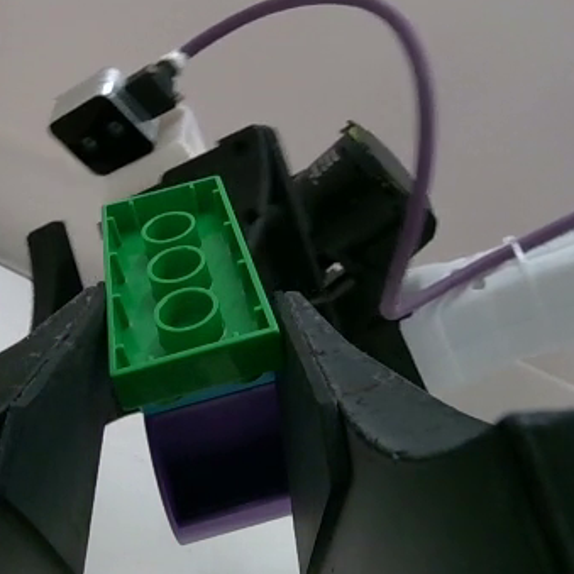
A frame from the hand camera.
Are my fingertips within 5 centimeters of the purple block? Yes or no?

Yes

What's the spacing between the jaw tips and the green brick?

The straight-line distance between the gripper tips and the green brick is 1.4 centimeters.

